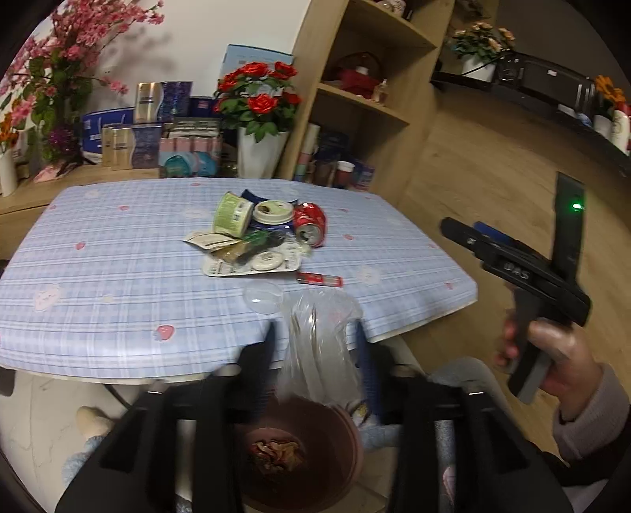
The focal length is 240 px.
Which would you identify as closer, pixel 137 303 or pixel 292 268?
pixel 137 303

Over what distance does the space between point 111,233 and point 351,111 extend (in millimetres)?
1107

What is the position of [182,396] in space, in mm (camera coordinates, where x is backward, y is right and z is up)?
(-69, -48, -49)

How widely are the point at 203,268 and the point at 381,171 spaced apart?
0.868 m

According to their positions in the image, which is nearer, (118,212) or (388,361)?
(388,361)

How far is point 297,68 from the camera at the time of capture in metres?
0.711

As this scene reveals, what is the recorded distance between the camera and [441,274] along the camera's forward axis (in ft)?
1.974

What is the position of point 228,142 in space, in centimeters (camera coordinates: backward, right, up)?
(-84.0, -33.7, 47.6)

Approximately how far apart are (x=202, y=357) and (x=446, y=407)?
286 millimetres

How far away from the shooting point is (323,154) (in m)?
1.057

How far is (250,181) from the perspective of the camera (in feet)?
2.377

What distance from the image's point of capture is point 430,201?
896mm

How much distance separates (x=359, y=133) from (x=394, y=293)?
3.042ft

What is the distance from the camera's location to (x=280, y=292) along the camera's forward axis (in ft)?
1.278

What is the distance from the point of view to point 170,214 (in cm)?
47.1

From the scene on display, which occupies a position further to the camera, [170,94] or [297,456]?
[170,94]

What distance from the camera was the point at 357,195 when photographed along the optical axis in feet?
2.925
